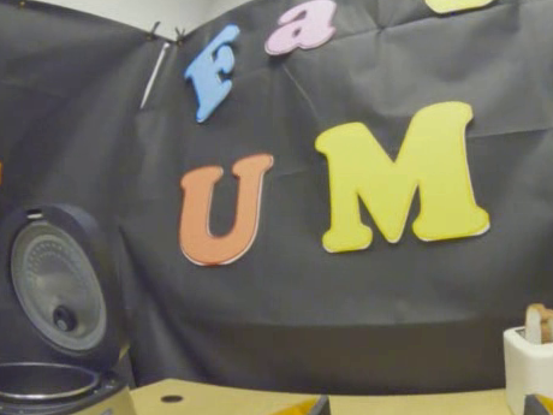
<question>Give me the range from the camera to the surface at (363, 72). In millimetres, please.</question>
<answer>Estimated at 895 mm.</answer>
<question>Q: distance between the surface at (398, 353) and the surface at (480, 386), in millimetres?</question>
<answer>roughly 185 mm</answer>
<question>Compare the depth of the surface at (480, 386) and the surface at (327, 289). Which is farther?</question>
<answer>Probably the surface at (327, 289).</answer>
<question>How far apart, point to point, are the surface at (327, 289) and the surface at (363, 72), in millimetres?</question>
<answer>roughly 592 mm</answer>
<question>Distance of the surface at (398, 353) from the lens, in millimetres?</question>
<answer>I'd say 690 mm.</answer>
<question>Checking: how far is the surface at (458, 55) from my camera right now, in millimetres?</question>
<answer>Estimated at 751 mm.</answer>
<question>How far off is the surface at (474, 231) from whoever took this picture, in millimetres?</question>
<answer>Depth: 647 mm.</answer>
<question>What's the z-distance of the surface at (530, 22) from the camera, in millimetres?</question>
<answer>Roughly 650 mm.</answer>
